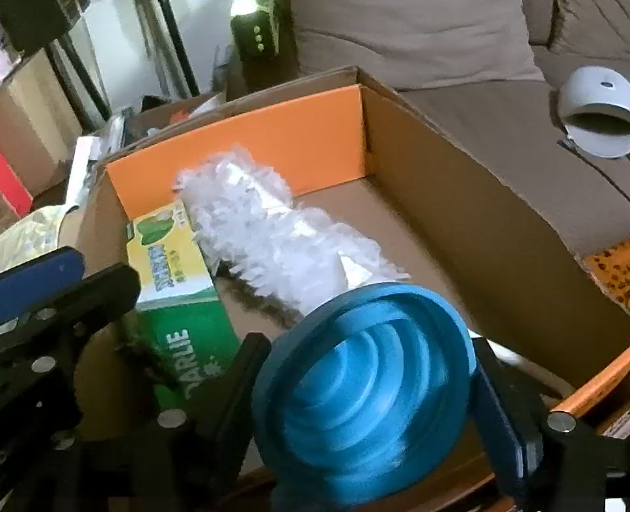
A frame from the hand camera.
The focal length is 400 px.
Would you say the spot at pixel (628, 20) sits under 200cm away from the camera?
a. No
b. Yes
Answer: b
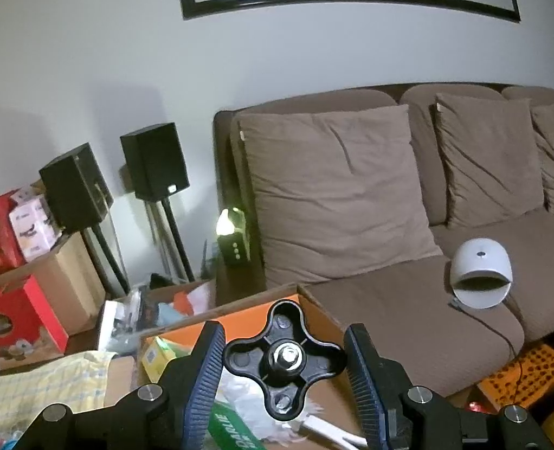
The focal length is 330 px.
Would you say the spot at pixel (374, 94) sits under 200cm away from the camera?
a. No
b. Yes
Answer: b
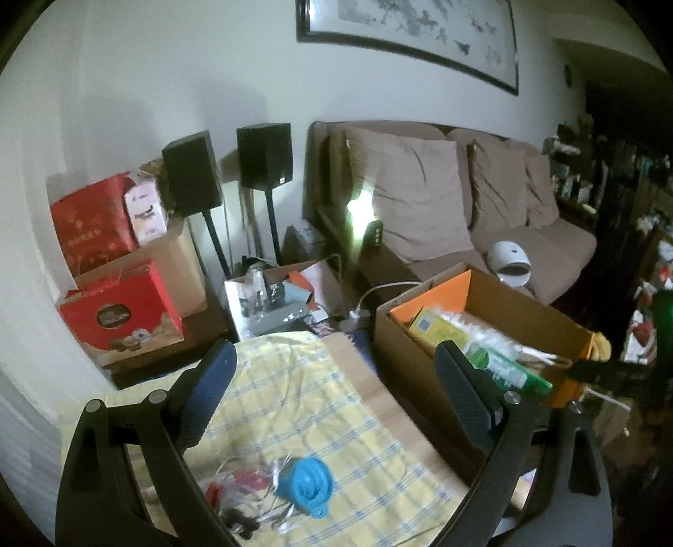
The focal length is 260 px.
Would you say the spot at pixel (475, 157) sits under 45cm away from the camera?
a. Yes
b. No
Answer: b
